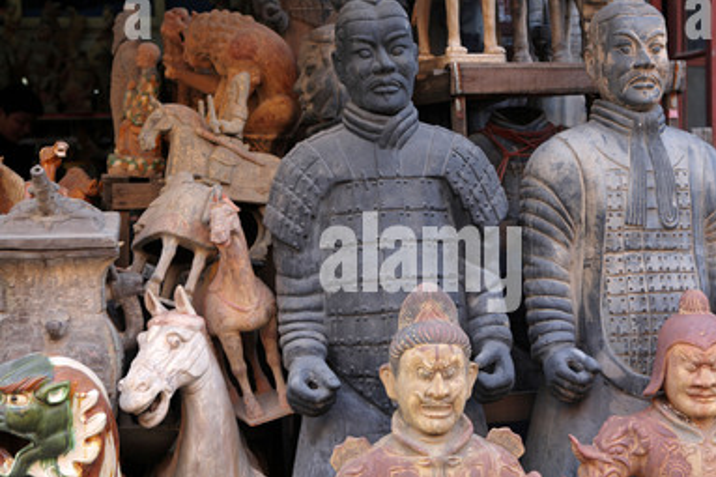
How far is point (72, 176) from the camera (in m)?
5.633
